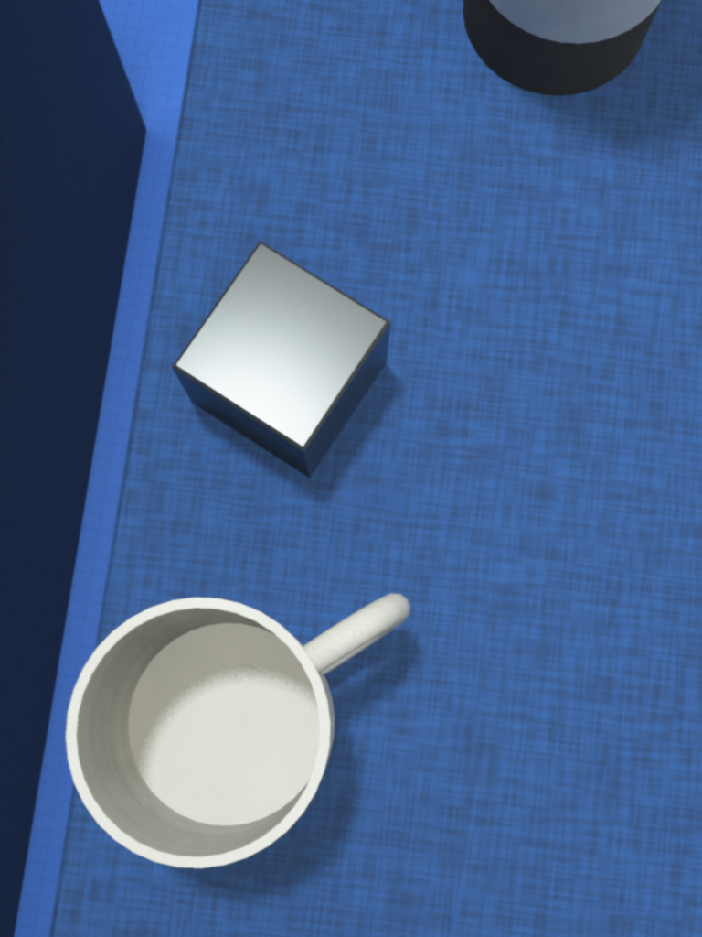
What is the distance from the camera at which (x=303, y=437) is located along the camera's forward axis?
40.3 cm

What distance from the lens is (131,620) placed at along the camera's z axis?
35.9 cm

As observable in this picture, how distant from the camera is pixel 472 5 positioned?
468 millimetres

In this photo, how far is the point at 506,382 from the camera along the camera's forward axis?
0.462 meters

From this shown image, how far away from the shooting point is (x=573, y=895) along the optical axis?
428 millimetres

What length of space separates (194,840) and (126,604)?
99 millimetres

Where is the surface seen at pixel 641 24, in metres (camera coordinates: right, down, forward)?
(0.108, -0.165, 0.448)

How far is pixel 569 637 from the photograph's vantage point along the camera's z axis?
444 millimetres

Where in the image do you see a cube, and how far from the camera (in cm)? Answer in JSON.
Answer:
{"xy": [284, 359], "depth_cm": 40.8}

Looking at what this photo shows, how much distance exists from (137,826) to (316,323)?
17.3 centimetres

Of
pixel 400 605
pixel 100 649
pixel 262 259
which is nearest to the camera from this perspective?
pixel 100 649

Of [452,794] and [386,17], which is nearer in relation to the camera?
[452,794]

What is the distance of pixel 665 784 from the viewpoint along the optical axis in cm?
43.5

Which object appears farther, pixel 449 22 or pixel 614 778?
pixel 449 22

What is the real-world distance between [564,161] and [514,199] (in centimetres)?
2.6

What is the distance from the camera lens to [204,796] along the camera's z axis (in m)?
0.430

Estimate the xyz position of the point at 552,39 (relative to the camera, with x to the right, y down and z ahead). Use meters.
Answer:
(0.074, -0.158, 0.444)

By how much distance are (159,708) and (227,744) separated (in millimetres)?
28
